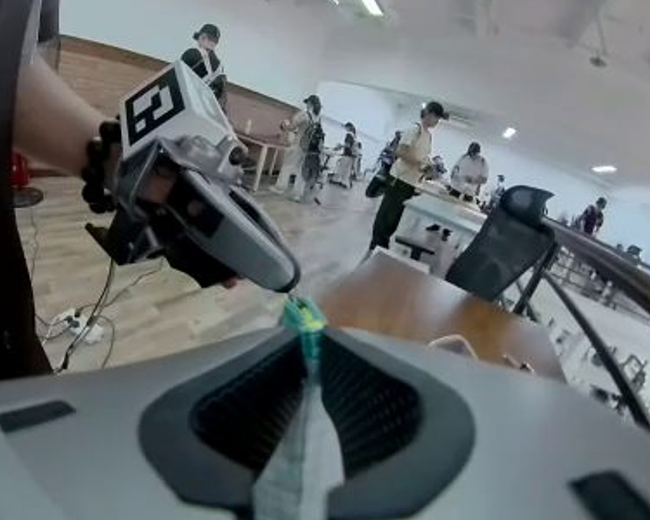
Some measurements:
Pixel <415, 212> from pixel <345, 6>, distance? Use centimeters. Approximately 350.4cm
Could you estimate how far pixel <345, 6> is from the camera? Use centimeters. Approximately 272.6cm
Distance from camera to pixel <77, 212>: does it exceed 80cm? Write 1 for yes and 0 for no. 1
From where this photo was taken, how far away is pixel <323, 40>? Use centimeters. Approximately 356.8cm
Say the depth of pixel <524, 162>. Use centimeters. Approximately 454.8cm
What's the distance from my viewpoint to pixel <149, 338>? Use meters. Approximately 1.082m
